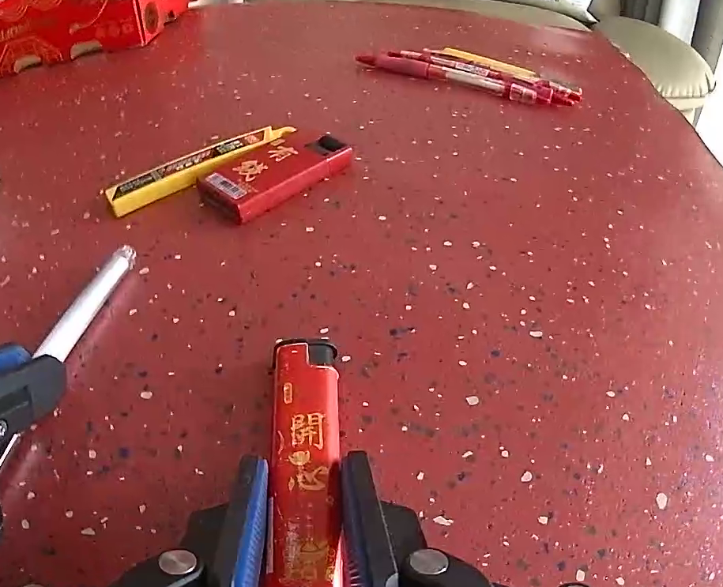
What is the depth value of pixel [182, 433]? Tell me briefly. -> Pixel [182, 433] sits about 0.132m away.
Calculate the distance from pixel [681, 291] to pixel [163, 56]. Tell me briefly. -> The distance is about 0.419m.
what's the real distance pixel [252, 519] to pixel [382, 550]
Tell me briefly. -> Best guess: 0.027m.
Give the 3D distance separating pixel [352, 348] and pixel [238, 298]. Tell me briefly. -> I'd say 0.046m.
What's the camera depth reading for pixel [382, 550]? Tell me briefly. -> 0.078m or so.
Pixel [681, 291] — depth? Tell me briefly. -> Its depth is about 0.185m.
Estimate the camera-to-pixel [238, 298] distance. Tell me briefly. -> 0.170m or so.
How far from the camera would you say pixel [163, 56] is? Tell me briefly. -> Somewhere near 0.370m.
